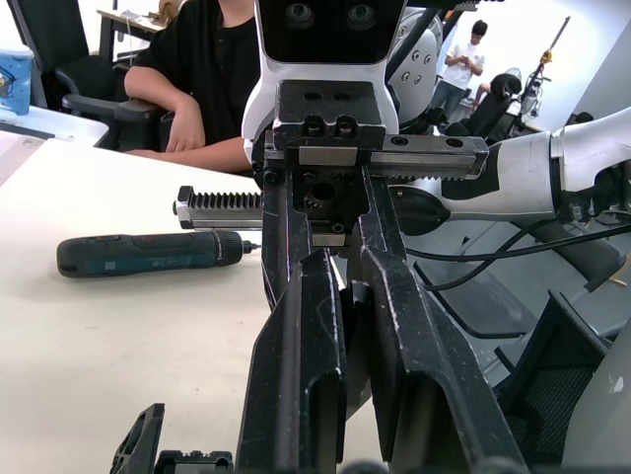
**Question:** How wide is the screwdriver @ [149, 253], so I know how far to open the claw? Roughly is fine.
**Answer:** 0.04 m.

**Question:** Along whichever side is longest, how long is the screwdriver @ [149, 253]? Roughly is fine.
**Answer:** 0.20 m.

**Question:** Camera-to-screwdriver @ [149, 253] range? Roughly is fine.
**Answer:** 0.37 m.

